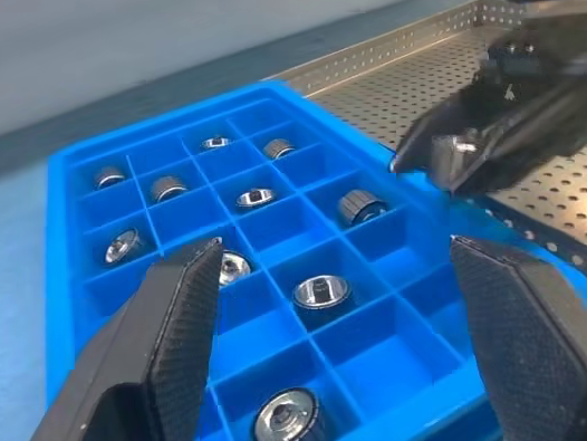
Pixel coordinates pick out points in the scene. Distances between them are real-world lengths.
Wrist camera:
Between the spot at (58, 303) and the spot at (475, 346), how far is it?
Going straight from the spot at (475, 346) to the spot at (58, 303) covers 0.219m.
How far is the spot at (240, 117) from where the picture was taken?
The range from the camera to the spot at (240, 117) is 0.443m.
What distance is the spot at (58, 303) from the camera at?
The spot at (58, 303) sits 0.235m from the camera.
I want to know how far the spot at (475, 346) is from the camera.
The distance between the lens and the spot at (475, 346) is 0.094m.
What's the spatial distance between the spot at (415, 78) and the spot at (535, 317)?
The straight-line distance between the spot at (415, 78) and the spot at (535, 317) is 0.525m.
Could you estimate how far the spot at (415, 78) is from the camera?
The z-distance from the camera to the spot at (415, 78) is 0.546m.
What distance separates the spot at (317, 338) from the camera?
The camera's distance to the spot at (317, 338) comes out to 0.220m.
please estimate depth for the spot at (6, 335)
Looking through the camera, the spot at (6, 335) is about 0.298m away.
